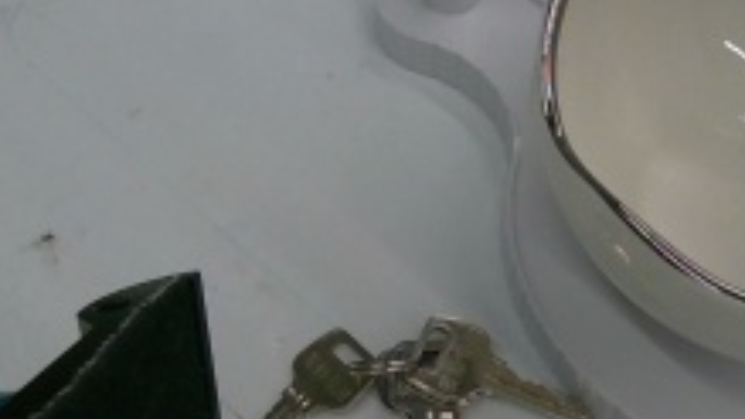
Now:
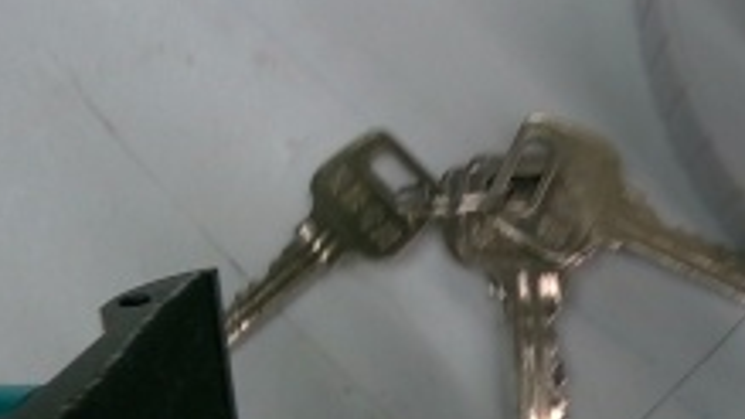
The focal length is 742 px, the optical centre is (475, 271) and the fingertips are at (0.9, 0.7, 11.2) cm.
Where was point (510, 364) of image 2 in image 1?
out of view
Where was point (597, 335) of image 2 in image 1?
out of view
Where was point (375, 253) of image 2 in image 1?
[336, 405]
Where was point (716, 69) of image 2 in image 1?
[545, 284]
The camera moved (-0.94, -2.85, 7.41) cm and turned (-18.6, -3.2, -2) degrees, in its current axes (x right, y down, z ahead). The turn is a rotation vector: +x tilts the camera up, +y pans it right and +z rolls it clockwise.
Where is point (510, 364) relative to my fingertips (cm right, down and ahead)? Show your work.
Same point in image 1: out of view, so can't triangulate
Depth ≈ 13.1 cm
Right of the camera = (x − centre x) × depth / focal length = (510 − 475) × 13.1 / 742 = 0.6 cm
Down from the camera = (y − centre y) × depth / focal length = (364 − 271) × 13.1 / 742 = 1.6 cm
Offset = (right, down, depth) − fingertips = (0.6, 1.6, 13.1) − (0.9, 0.7, 11.2) = (-0.3, 0.9, 1.9) cm
If I closed now, would that point be between the fingertips? maybe
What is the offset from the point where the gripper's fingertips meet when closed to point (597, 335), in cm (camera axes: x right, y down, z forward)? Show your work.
Same point in image 1: out of view, so can't triangulate
Depth ≈ 13.2 cm
Right of the camera = (x − centre x) × depth / focal length = (597 − 475) × 13.2 / 742 = 2.2 cm
Down from the camera = (y − centre y) × depth / focal length = (335 − 271) × 13.2 / 742 = 1.1 cm
Offset = (right, down, depth) − fingertips = (2.2, 1.1, 13.2) − (0.9, 0.7, 11.2) = (1.3, 0.4, 2.0) cm
If I closed now, would that point be between the fingertips? no
